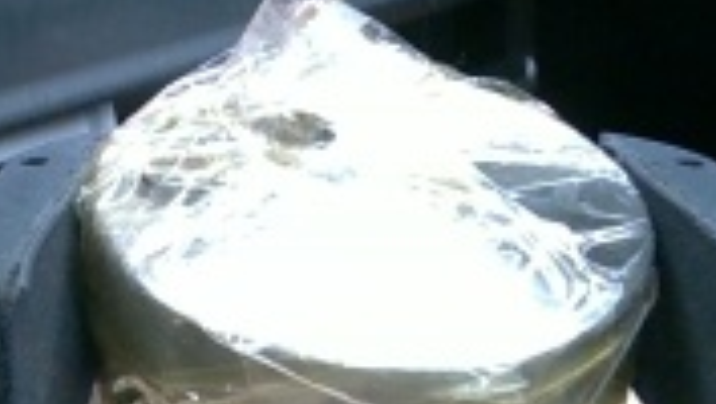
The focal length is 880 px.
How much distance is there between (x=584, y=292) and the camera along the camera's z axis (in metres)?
0.079

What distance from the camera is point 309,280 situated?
0.248ft

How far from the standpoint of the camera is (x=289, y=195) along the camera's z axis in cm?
8.3

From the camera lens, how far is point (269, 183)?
8.4 centimetres

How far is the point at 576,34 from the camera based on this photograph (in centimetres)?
134.2

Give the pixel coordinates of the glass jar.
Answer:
(358, 333)

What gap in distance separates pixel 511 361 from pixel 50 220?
43 mm

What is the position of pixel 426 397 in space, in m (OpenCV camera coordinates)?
(0.005, 0.015, 0.072)

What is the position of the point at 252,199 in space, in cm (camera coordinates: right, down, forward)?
(-1.0, 0.0, 8.3)

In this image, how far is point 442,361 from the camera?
0.235ft

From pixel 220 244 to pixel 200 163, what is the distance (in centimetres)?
1.2

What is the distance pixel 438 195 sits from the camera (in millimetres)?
85

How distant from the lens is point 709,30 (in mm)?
1183
